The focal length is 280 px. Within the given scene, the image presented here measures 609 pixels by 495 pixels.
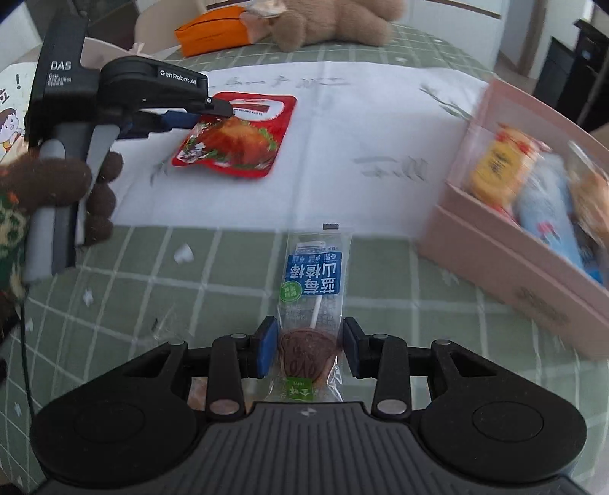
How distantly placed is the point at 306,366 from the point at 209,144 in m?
0.200

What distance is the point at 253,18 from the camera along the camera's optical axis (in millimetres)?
371

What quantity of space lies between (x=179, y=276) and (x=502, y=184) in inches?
9.87

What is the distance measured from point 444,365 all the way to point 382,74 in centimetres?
37.0

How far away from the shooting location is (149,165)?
0.264m

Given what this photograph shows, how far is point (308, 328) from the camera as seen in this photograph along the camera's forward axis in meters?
0.128

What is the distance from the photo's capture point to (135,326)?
0.594ft

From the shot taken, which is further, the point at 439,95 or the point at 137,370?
the point at 439,95

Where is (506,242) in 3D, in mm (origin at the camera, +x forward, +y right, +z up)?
(128, 109, 8)

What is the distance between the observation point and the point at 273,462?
0.136 ft

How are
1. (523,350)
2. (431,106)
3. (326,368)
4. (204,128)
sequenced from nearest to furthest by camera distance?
(326,368)
(523,350)
(204,128)
(431,106)

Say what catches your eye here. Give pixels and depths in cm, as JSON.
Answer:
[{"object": "red pouch", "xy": [236, 141], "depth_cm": 21.9}, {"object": "white paper sheet", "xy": [343, 152], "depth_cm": 24.0}, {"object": "brown plush toy", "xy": [334, 19], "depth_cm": 32.7}, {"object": "orange pouch", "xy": [212, 30], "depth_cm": 36.7}, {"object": "pink box", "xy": [506, 262], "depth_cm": 13.7}, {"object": "blue-labelled lollipop pack", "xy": [314, 277], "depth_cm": 14.3}]

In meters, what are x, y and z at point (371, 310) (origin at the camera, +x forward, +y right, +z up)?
(0.174, 0.040, -0.034)

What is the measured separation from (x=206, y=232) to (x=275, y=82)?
0.236 metres

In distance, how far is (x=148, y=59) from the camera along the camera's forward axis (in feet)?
0.404

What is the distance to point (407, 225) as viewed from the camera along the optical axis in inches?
7.87

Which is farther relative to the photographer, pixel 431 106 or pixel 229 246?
pixel 431 106

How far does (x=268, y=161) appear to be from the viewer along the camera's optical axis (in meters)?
0.230
